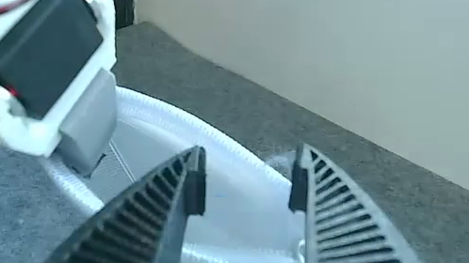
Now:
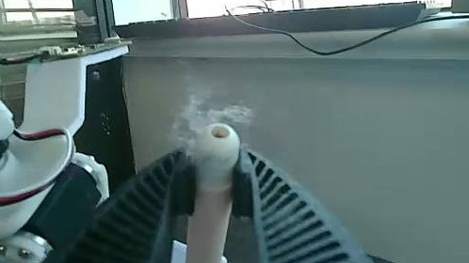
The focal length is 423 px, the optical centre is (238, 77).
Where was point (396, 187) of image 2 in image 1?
[419, 75]
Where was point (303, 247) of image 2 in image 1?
on the gripper
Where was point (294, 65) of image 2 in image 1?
out of view
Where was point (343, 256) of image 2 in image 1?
on the gripper
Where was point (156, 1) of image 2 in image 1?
out of view
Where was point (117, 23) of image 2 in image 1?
out of view
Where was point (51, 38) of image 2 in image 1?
out of view
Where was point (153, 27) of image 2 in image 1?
out of view
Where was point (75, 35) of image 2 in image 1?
out of view
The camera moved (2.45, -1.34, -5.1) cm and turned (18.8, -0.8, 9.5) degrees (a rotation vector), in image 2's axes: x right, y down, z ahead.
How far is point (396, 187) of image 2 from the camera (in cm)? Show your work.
In image 1: (419, 75)
Lens distortion: small
Corrected for the turn = (419, 75) rotated by (-18.8, 0.8, -9.5) degrees = (443, 186)
Disparity in x = 443 - 396 = 47 px
Pixels from centre = 443 - 238 = 205 px
Depth = (focal length * move right - pixels from centre * move ahead) / disparity = (423 * 2.45 - 205 * (-5.1)) / 47 = (1036.35 - (-1045.5)) / 47 = 2081.85 / 47 = 44.3 cm
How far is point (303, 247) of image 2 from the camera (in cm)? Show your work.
In image 1: it moves with the camera, so can't triangulate
Depth ~ 8.6 cm
